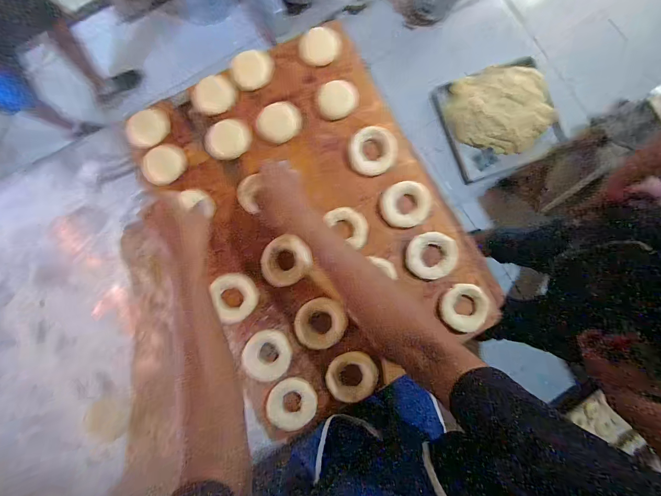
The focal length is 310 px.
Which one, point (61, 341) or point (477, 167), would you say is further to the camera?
point (477, 167)

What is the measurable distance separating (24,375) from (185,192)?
411 millimetres

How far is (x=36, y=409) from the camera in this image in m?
0.525

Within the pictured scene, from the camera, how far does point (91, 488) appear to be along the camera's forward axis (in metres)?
0.520

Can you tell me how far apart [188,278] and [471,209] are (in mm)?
1427

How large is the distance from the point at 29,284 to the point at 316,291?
481 mm

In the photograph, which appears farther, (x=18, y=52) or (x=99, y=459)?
(x=18, y=52)

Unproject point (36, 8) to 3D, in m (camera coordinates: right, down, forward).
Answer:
(-1.052, -0.855, 1.125)

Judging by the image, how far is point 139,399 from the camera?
0.535 meters

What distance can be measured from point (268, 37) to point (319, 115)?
1.349 m

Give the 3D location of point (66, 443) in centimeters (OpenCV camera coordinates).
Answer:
(-44.4, 32.9, 52.8)

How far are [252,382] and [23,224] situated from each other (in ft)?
1.547

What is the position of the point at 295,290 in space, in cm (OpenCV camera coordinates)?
(-5.7, 6.9, 51.7)

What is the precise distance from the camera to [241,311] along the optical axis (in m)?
0.511

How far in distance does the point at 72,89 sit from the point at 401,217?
1.505m

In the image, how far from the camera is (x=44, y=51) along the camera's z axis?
3.839 feet

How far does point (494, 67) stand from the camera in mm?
1448

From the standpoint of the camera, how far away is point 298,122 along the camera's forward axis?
54.2 centimetres

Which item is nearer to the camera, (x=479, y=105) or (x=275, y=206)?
(x=275, y=206)

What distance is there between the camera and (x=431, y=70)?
1.663 meters

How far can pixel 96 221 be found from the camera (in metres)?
0.545
